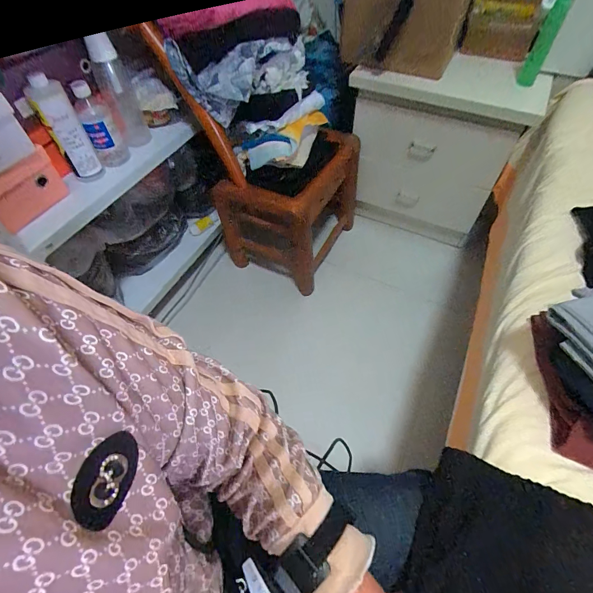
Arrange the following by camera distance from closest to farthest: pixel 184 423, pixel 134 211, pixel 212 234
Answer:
pixel 184 423 → pixel 134 211 → pixel 212 234

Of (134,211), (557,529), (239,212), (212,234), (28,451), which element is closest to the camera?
(28,451)

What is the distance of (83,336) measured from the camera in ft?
0.58

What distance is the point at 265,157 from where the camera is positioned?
867 mm

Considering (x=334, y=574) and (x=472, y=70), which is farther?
(x=472, y=70)

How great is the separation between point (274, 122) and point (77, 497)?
820 millimetres

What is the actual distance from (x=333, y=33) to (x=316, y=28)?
0.394 ft

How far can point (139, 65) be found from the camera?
0.78 metres

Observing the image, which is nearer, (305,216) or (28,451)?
(28,451)

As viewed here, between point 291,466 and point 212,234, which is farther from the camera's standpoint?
point 212,234

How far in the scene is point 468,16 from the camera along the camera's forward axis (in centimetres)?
98.4

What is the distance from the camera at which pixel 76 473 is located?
15.4 cm

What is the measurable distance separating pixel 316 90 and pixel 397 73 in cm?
24.5

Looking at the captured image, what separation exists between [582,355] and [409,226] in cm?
94.0

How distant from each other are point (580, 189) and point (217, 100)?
0.74 m

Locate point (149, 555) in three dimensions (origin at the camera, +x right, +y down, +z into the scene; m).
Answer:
(-0.070, 0.124, 0.168)

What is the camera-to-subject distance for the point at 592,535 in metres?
0.36

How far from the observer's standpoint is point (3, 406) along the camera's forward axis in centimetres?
13.1

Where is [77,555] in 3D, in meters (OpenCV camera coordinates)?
(-0.086, 0.102, 0.138)

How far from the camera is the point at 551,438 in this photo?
0.43m

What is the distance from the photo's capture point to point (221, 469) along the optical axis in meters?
0.28

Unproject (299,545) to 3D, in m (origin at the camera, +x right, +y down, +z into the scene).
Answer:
(0.003, 0.205, 0.291)

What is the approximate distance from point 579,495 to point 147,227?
3.335 ft
